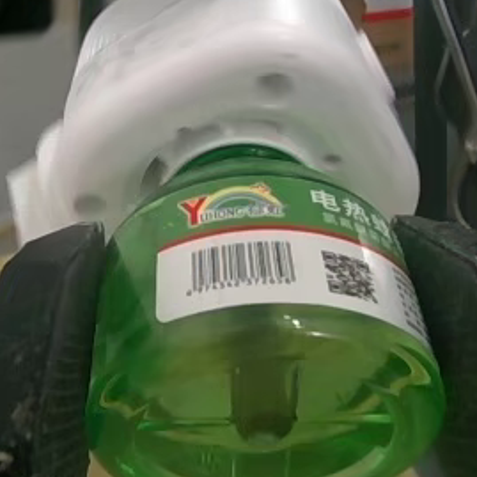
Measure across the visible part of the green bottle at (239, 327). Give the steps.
Real size ~ 3.6 cm
Edges: (100, 311), (429, 351)
Size in pixels = sqrt((429 - 100)**2 + (351 - 311)**2) = 331 px
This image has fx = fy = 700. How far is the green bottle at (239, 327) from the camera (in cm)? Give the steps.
Depth = focal length * real size / size in pixels = 700 * 3.6 / 331 = 7.6 cm
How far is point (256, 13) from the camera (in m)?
0.106
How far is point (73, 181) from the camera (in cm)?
11.3
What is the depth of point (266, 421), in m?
0.077
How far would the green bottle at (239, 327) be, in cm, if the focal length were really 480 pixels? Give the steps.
Depth = focal length * real size / size in pixels = 480 * 3.6 / 331 = 5.2 cm
